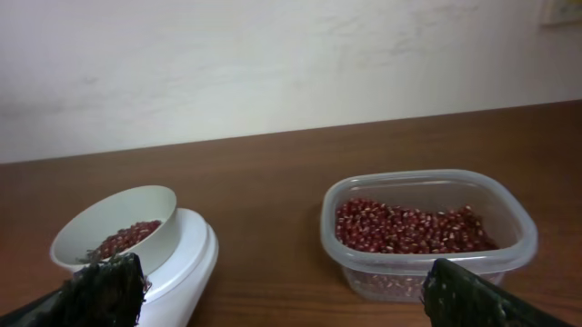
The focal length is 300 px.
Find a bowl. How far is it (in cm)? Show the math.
Location: (385, 276)
Edge pixels: (321, 242), (536, 228)
Apparent size = √((536 − 321)² + (242 − 228)²) = 215 px
True size ≈ 16.0 cm
Depth = focal length × true size / apparent size = 300 × 16.0 / 215 = 22.3 cm
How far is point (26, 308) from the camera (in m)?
0.061
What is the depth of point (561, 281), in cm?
25.4
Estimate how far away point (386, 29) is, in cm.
52.0
